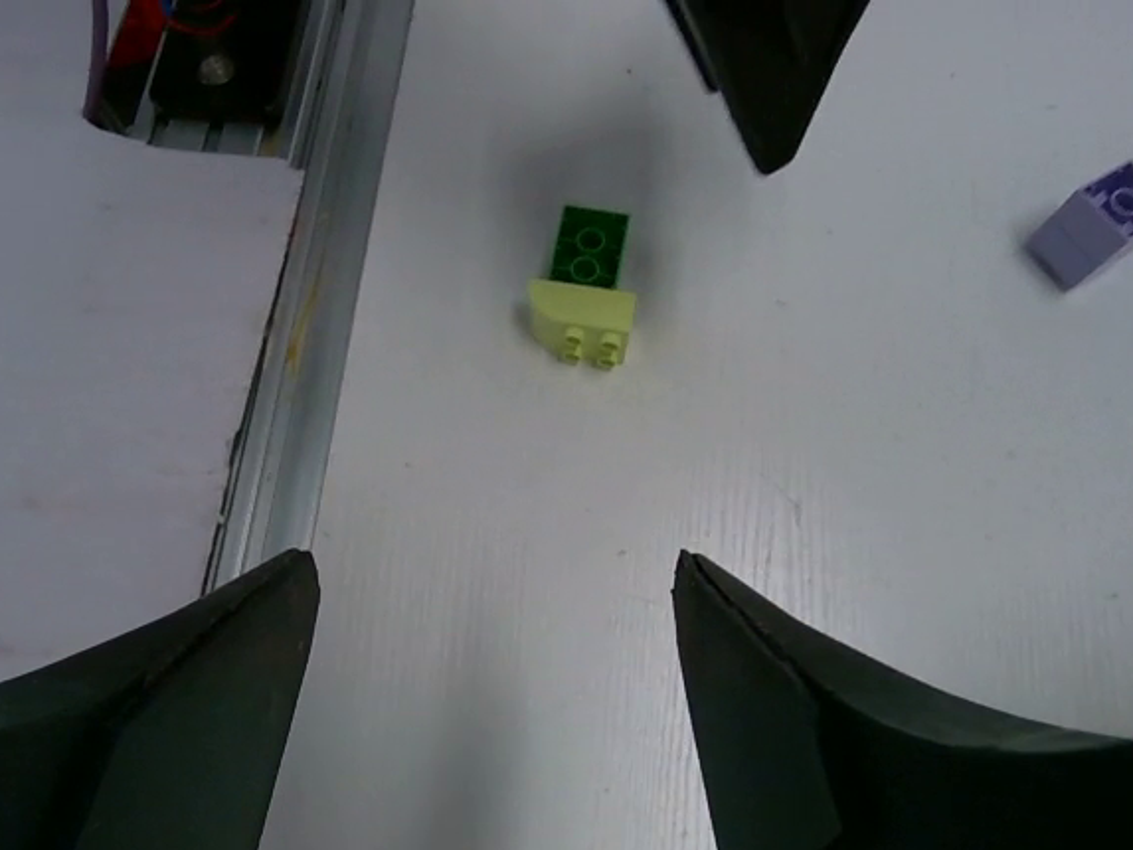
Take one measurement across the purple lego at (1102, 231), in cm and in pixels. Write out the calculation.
Actual size ≈ 3.3 cm
Edge pixels: (1074, 194), (1121, 255)
Size in the image = √((1121 - 1074)² + (255 - 194)²) = 77 px
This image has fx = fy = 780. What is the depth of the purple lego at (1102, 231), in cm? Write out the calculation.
Distance from the camera = focal length · actual size / size in the image = 780 · 3.3 / 77 = 33.4 cm
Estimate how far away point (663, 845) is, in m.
0.297
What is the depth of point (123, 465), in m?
0.348
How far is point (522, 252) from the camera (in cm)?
38.0
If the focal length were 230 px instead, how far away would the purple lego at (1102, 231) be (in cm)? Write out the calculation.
Distance from the camera = focal length · actual size / size in the image = 230 · 3.3 / 77 = 9.9 cm
